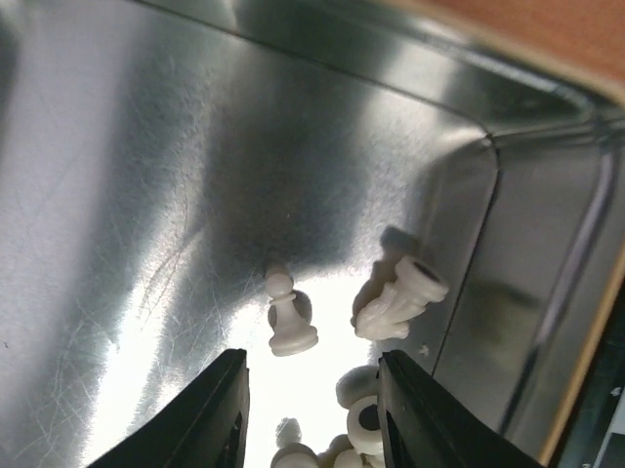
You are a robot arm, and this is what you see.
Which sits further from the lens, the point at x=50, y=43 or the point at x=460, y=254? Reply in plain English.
Between the point at x=460, y=254 and the point at x=50, y=43, the one lying at greater depth is the point at x=460, y=254.
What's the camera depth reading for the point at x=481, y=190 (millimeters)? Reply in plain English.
The point at x=481, y=190 has a depth from the camera of 131 mm.
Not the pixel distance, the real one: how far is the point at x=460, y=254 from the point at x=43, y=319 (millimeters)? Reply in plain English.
The distance from the point at x=460, y=254 to the point at x=43, y=319 is 139 mm.
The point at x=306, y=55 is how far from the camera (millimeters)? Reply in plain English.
The camera is separated from the point at x=306, y=55 by 114 mm.
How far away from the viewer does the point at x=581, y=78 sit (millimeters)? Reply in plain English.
The distance between the camera and the point at x=581, y=78 comes out to 74 mm.
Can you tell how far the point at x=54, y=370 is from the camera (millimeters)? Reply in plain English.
From where the picture was taken, the point at x=54, y=370 is about 122 mm away.
